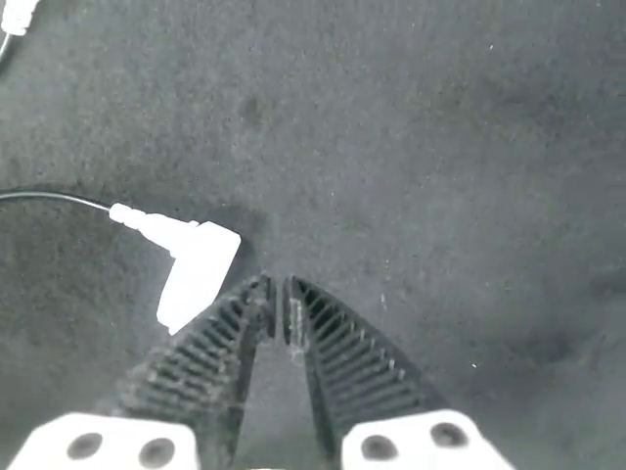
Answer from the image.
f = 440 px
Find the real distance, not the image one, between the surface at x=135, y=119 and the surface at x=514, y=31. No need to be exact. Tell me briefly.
Looks like 17cm.
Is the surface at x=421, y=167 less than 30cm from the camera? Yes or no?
yes
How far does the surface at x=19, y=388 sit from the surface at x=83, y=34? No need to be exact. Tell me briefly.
Straight line: 20cm.
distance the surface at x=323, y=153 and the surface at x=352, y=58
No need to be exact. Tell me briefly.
Roughly 4cm.
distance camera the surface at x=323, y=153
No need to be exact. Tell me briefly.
Looks like 21cm.
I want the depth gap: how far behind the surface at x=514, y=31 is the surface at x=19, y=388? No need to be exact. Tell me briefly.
That's about 6cm.
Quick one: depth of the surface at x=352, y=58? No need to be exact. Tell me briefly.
It's roughly 20cm from the lens.
